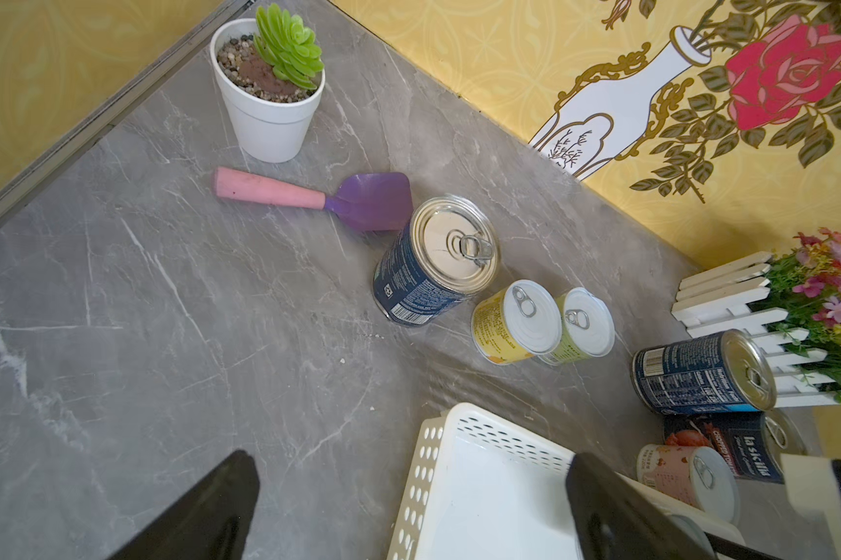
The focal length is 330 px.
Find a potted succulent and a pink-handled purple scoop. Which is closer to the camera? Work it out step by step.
Potted succulent: pixel (265, 50), depth ≈ 26.5 cm
Pink-handled purple scoop: pixel (370, 202), depth ≈ 37.0 cm
Depths: 26.5 < 37.0
Closer to the camera: potted succulent
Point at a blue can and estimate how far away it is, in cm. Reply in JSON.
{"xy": [709, 373], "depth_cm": 37.3}
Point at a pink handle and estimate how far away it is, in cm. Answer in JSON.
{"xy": [243, 186], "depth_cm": 30.0}
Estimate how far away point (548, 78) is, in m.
0.48
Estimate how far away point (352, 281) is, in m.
0.34
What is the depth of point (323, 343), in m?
0.31
